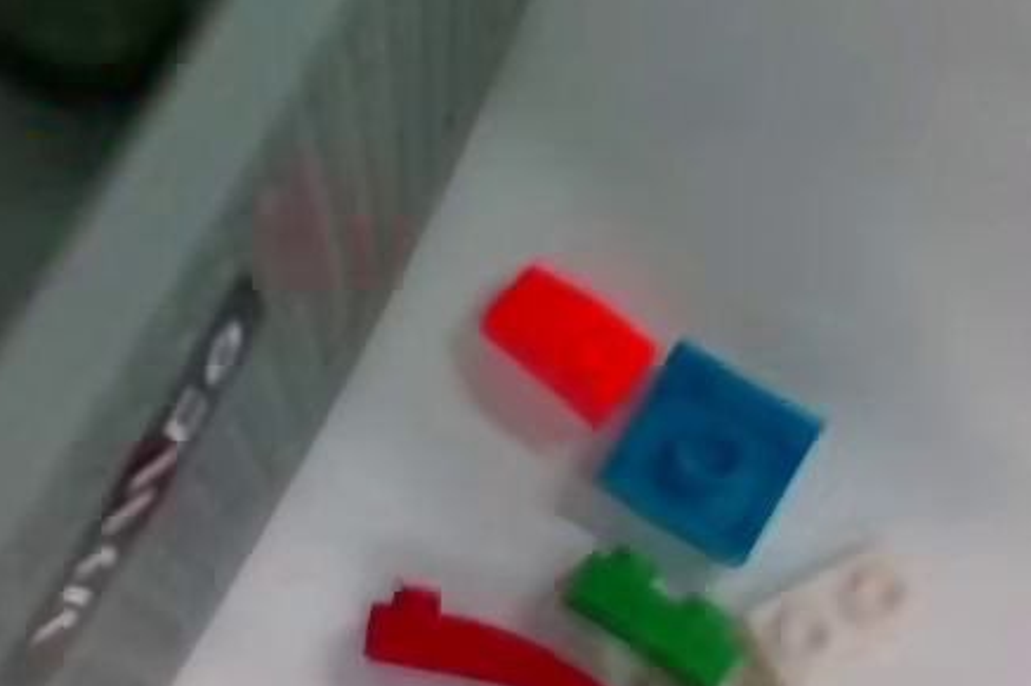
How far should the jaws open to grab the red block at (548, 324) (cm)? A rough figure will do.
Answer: Approx. 2 cm
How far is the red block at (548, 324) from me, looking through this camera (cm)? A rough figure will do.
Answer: Approx. 28 cm
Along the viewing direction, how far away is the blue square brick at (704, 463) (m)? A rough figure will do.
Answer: Approx. 0.28 m
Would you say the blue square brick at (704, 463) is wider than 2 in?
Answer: No
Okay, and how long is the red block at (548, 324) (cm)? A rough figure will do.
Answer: Approx. 3 cm
